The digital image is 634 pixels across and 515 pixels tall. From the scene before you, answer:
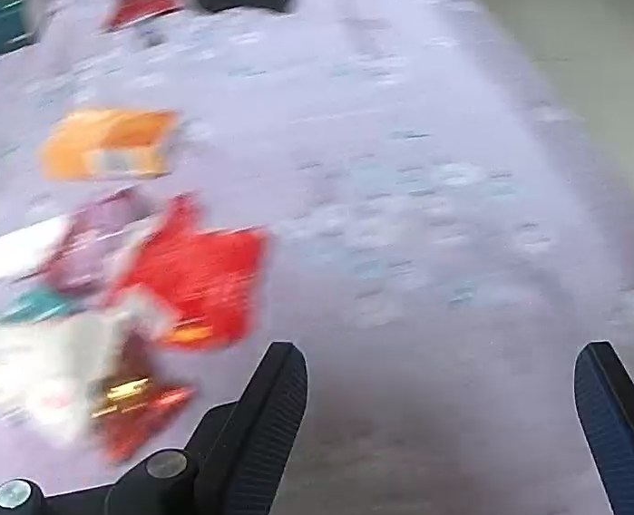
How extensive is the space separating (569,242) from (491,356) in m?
0.094

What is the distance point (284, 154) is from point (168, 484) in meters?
0.329

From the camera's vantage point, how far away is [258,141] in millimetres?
400

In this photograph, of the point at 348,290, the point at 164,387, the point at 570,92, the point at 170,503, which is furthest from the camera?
the point at 570,92

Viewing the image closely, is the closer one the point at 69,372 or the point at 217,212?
the point at 69,372

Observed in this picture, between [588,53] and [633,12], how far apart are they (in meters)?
0.524

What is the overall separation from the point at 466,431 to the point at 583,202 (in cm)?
17.5

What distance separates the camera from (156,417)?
26.1 centimetres

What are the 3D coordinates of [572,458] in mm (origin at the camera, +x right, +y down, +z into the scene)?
(116, 98, 232)

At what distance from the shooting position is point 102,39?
527 mm

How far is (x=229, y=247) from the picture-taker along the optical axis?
316 mm

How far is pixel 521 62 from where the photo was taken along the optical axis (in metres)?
0.436

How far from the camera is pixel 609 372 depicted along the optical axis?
91 mm

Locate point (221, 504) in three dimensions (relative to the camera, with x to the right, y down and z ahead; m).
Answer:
(-0.015, 0.036, 0.075)

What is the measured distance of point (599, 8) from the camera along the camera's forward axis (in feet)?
6.546

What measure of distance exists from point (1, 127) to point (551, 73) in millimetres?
1734

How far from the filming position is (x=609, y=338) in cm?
26.6

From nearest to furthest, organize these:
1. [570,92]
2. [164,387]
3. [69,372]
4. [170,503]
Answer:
1. [170,503]
2. [69,372]
3. [164,387]
4. [570,92]

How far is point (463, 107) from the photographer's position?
0.404 m

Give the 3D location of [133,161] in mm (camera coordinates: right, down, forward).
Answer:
(-131, -64, 377)

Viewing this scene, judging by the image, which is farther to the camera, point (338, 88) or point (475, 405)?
point (338, 88)

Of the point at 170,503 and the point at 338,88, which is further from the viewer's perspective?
the point at 338,88

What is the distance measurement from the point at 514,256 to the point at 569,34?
196.7cm
